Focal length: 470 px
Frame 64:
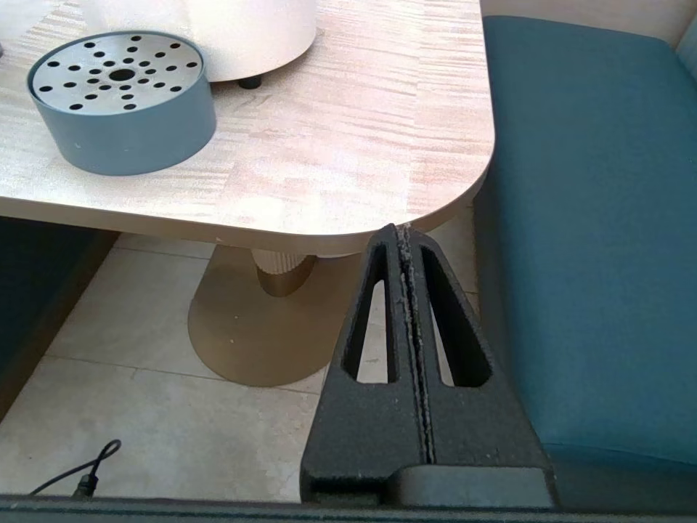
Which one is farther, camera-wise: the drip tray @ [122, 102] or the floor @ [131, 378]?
floor
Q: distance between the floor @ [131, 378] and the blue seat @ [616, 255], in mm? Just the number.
940
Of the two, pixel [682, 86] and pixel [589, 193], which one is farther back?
pixel [682, 86]
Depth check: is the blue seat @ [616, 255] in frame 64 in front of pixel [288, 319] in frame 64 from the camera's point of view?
yep
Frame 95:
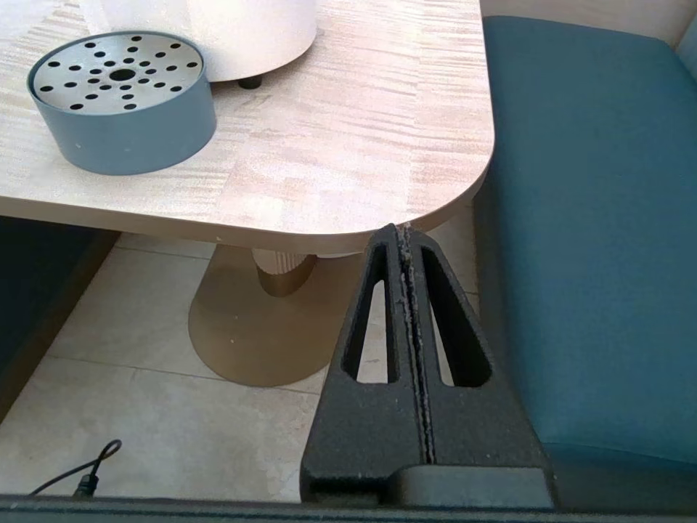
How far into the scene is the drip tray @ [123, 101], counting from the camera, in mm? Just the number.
316
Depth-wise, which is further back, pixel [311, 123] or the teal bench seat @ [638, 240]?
teal bench seat @ [638, 240]
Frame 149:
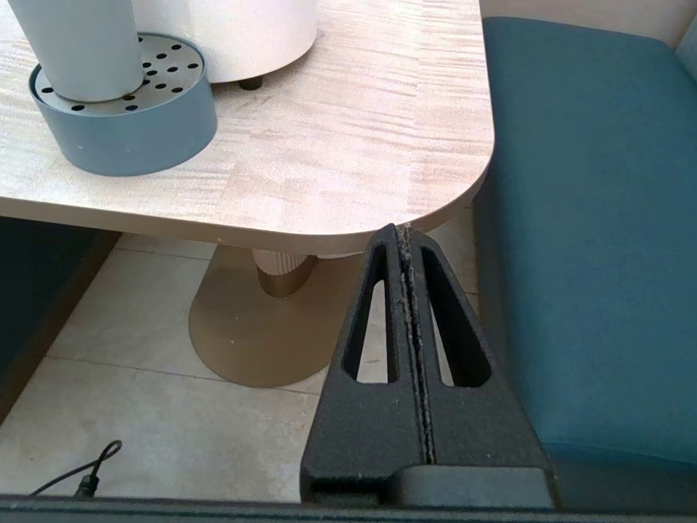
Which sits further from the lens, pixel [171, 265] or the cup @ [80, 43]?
pixel [171, 265]
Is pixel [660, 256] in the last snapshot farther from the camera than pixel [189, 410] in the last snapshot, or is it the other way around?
pixel [189, 410] in the last snapshot
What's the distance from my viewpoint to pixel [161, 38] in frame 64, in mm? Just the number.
368
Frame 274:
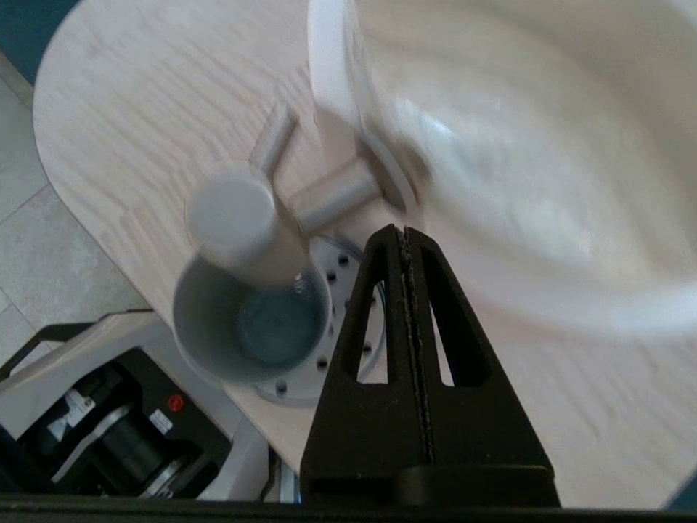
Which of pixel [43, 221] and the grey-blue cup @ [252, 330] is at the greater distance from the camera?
pixel [43, 221]
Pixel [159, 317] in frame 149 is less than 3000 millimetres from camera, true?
yep
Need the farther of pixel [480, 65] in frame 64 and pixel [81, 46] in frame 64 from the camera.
pixel [480, 65] in frame 64
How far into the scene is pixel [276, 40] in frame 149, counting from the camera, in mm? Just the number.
403
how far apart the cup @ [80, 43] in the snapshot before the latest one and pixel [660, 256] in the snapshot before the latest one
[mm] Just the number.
738
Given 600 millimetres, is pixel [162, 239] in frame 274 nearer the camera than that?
yep
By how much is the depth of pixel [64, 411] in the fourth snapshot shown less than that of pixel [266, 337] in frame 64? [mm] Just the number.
162
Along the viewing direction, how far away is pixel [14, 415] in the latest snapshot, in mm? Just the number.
861
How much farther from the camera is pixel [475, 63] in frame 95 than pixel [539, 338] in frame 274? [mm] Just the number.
95
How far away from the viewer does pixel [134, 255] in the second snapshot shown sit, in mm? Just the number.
1204
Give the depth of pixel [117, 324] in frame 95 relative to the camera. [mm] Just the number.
1072
